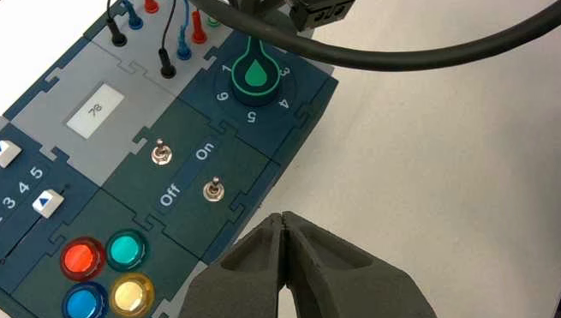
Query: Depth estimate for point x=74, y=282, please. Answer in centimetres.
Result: 26.1 cm.
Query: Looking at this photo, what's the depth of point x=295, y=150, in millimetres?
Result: 339 mm.
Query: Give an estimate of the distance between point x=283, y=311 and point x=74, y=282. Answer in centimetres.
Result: 18.9 cm.
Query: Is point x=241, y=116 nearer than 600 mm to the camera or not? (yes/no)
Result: Yes.
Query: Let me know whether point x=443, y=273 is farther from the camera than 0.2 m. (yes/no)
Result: Yes.
